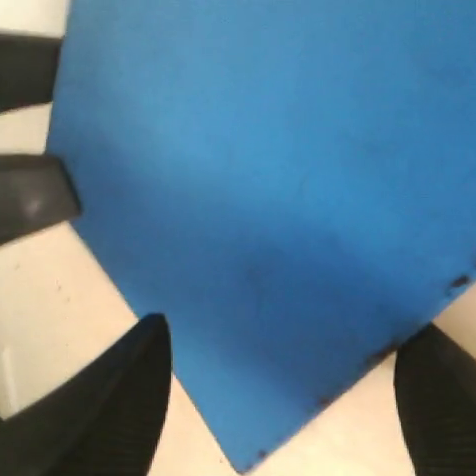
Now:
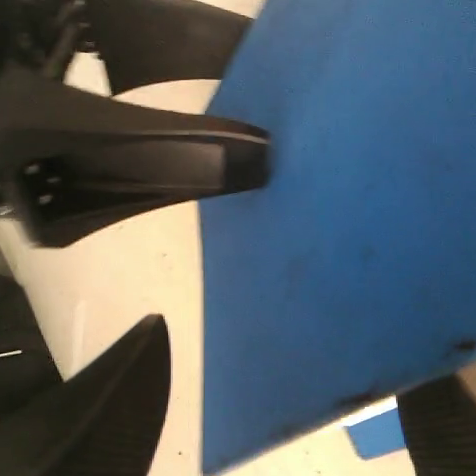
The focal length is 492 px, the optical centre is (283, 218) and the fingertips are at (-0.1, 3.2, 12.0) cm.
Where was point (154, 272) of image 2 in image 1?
[56, 307]
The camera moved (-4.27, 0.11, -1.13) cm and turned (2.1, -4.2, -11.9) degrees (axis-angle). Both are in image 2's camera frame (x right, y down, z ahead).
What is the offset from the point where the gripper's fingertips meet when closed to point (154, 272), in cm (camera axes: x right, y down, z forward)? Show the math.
In image 1: (56, 307)
Lens distortion: small
Without the rotation = (56, 307) rotated by (-2.1, 4.2, 11.9) degrees = (82, 279)
Parallax in x = 82 - 154 = -72 px
Pixels from centre = 82 - 283 = -201 px
Depth = (focal length · move right - pixels from centre · move ahead) / parallax = (492 · (-4.27) - (-201) · (-1.13)) / (-72) = (-2100.84 - 227.13) / (-72) = -2327.97 / (-72) = 32.3 cm
Right of the camera = (x - centre x) · depth / focal length = (154 - 283) · 32.3 / 492 = -8.5 cm
Down from the camera = (y - centre y) · depth / focal length = (272 - 218) · 32.3 / 492 = 3.5 cm
From the fingertips = (right, down, depth) - fingertips = (-8.5, 3.5, 32.3) - (-0.1, 3.2, 12.0) = (-8.4, 0.3, 20.3) cm
If I closed now, would that point be between the fingertips? no
